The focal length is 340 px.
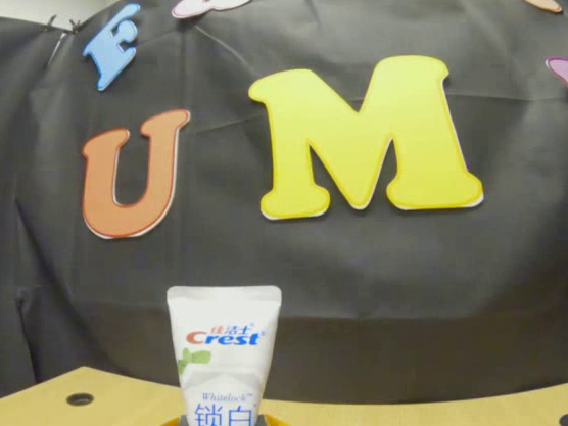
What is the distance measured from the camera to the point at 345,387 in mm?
459

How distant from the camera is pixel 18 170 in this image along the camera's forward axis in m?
0.81

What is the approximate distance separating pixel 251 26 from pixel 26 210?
83.7cm

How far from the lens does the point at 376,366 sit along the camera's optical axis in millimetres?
448

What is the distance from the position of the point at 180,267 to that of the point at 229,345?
490 millimetres

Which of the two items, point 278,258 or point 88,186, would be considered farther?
point 88,186

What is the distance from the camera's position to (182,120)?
2.127ft

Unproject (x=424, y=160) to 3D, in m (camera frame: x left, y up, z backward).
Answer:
(-0.218, 0.098, -0.470)

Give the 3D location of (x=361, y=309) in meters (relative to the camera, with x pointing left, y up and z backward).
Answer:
(-0.119, -0.156, -0.459)

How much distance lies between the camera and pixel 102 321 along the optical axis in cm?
58.6

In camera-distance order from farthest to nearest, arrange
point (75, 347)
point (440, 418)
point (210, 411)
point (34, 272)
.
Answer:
point (34, 272) → point (75, 347) → point (440, 418) → point (210, 411)

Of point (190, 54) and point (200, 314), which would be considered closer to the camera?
point (200, 314)

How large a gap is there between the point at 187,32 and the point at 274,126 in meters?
0.47

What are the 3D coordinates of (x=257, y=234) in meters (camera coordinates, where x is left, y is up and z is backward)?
(0.043, -0.040, -0.539)

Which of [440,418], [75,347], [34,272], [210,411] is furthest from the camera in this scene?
[34,272]

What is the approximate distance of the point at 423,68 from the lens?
0.49 m

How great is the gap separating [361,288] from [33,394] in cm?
65.9

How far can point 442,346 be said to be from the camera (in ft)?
1.37

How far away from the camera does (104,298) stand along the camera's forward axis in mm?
590

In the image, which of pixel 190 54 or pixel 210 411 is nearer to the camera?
pixel 210 411

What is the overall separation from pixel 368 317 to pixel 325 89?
441 mm

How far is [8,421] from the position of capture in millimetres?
282

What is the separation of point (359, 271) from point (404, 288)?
7.5 centimetres
